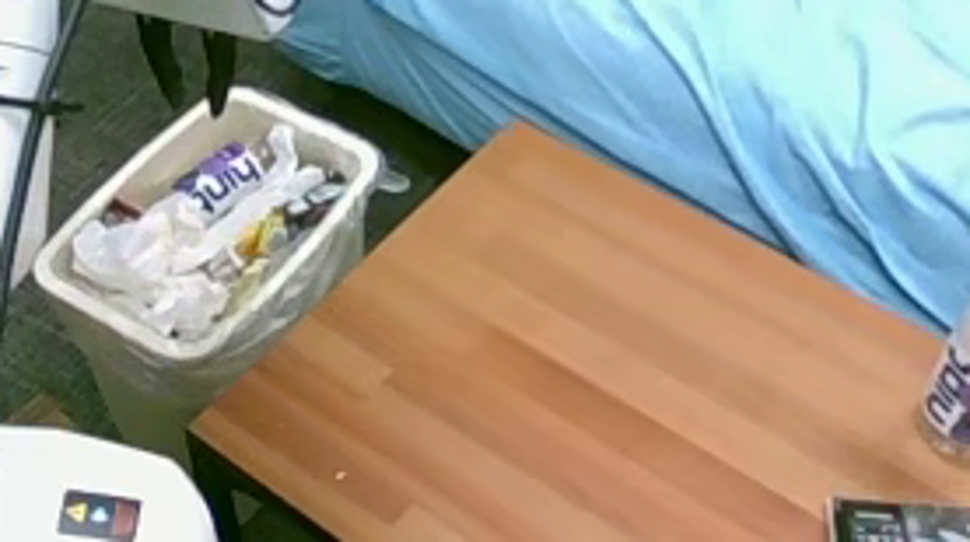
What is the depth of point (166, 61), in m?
1.190
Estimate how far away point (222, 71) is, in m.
1.173
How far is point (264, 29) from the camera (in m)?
1.101
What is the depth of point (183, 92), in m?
1.223
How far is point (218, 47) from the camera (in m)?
1.149
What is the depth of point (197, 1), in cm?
112.2
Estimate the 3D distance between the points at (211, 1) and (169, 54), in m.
0.095
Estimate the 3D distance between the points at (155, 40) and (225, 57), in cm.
6.6
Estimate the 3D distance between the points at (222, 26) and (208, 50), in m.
0.041
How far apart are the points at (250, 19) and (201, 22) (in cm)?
5.3
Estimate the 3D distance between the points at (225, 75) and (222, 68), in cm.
1.3
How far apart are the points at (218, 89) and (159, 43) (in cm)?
6.5
